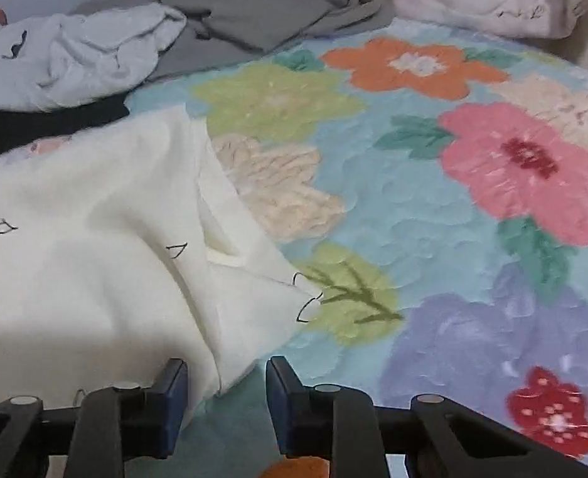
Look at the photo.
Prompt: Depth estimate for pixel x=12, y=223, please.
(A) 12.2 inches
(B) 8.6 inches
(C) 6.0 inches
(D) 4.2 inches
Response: (C) 6.0 inches

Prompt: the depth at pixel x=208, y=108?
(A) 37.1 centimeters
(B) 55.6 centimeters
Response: (A) 37.1 centimeters

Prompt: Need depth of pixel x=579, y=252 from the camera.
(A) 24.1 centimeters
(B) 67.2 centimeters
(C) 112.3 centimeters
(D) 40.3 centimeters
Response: (A) 24.1 centimeters

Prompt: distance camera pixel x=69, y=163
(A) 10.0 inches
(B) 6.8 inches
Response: (B) 6.8 inches

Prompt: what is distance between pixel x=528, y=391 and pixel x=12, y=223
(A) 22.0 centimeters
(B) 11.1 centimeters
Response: (A) 22.0 centimeters

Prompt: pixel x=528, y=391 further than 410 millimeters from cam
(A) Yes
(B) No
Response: (B) No

